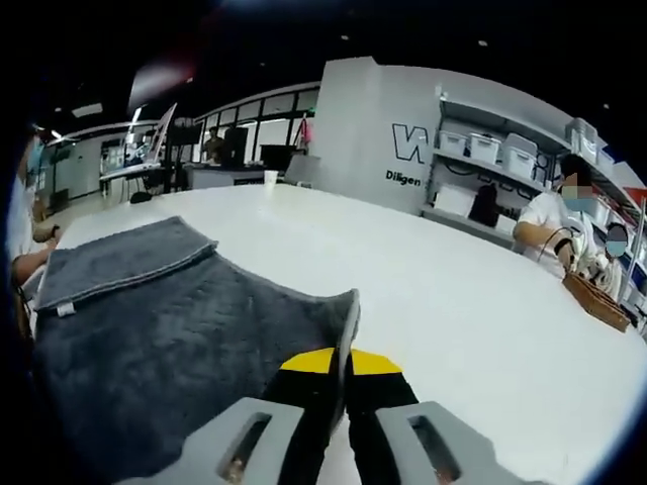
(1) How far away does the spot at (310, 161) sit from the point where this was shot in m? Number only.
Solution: 2.45
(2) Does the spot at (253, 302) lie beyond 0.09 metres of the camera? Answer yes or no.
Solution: Yes
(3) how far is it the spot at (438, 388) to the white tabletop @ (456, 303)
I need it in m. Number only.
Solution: 0.16
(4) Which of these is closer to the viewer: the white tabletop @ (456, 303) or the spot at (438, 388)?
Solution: spot at (438, 388)
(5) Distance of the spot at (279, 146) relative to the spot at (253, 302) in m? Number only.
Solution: 3.27
